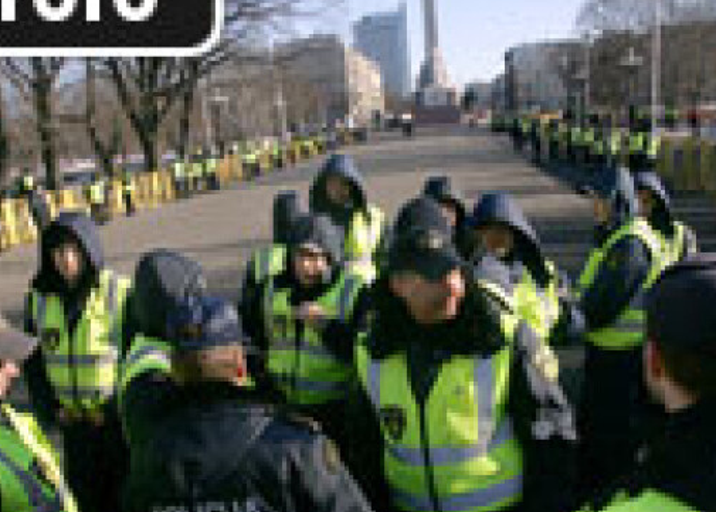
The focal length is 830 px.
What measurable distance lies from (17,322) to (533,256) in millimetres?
8524

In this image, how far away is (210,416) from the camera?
77.1 inches

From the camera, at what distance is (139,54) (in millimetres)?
4036

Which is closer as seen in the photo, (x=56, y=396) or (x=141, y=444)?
(x=141, y=444)

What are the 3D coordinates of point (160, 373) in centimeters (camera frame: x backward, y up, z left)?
(-267, -38, 64)

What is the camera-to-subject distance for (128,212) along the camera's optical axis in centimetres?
2651

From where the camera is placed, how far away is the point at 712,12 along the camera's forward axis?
74037mm

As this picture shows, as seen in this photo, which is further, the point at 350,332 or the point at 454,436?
the point at 350,332

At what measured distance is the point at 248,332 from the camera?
4.36m

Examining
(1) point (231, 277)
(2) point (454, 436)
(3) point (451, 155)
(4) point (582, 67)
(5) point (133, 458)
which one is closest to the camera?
(5) point (133, 458)

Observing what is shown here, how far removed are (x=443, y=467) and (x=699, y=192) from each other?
18310mm

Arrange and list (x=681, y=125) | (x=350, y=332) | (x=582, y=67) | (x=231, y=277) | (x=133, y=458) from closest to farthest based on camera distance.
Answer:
(x=133, y=458) → (x=350, y=332) → (x=231, y=277) → (x=681, y=125) → (x=582, y=67)

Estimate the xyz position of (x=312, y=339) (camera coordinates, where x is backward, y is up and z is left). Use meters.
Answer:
(-3.80, -0.38, 0.21)

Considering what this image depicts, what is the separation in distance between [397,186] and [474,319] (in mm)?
21284

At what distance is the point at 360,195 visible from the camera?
246 inches

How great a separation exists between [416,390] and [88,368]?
77.4 inches

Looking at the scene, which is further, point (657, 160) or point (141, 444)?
point (657, 160)

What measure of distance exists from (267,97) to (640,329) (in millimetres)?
62881

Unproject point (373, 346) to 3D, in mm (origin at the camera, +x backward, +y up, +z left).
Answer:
(-2756, -301, -52)

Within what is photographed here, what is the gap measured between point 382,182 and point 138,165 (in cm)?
4008

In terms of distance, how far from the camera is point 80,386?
3952mm

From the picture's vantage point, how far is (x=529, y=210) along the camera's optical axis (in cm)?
1693

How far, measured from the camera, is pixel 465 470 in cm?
263
